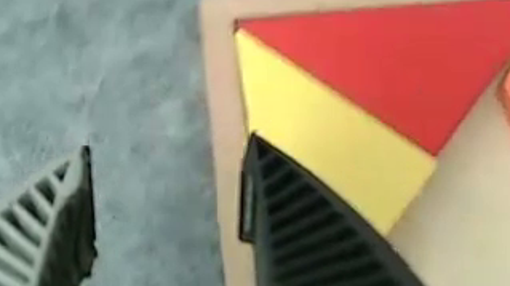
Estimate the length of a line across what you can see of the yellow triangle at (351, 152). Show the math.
True span ≈ 5.9 cm
Edges: (240, 67), (411, 198)
Apparent span = √((411 − 240)² + (198 − 67)²) = 215 px
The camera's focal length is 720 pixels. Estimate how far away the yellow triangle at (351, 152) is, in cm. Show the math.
Depth = focal length × true span ÷ apparent span = 720 × 5.9 ÷ 215 = 19.8 cm
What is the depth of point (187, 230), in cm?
20.2
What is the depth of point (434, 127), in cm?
20.0
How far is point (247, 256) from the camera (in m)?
0.190
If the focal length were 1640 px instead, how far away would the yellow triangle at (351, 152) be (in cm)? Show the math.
Depth = focal length × true span ÷ apparent span = 1640 × 5.9 ÷ 215 = 45.0 cm
